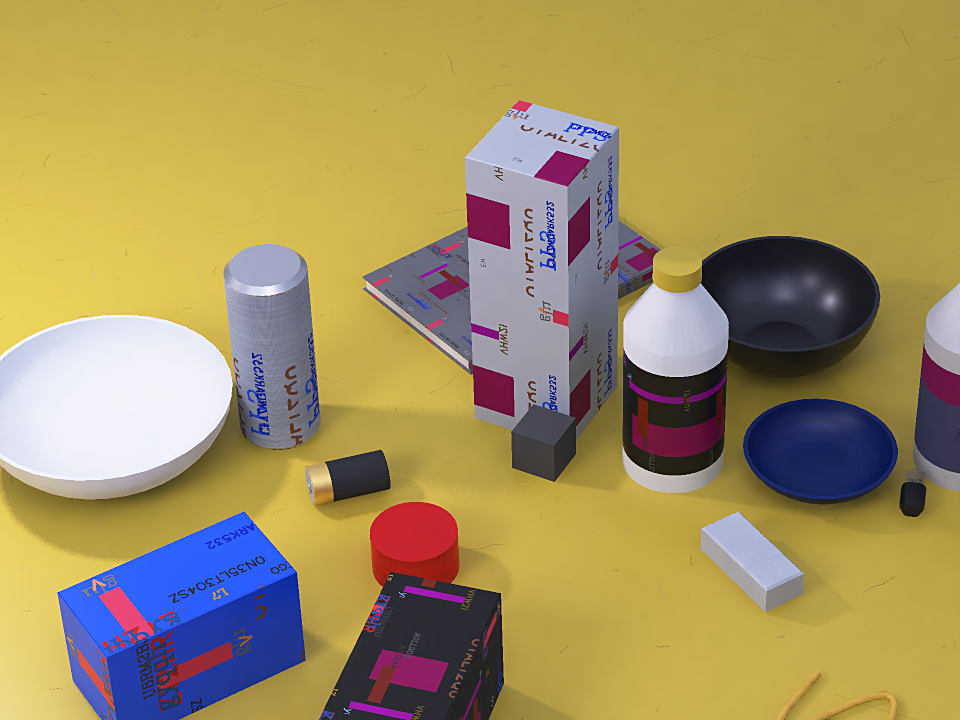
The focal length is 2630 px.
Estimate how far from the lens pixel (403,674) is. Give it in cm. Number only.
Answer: 145
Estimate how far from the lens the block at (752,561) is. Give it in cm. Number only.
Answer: 160
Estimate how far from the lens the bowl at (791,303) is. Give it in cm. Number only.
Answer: 181
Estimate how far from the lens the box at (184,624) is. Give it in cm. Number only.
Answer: 149
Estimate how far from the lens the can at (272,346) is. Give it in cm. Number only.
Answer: 166
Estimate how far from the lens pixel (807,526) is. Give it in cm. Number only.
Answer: 165
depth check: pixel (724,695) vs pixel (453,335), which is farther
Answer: pixel (453,335)
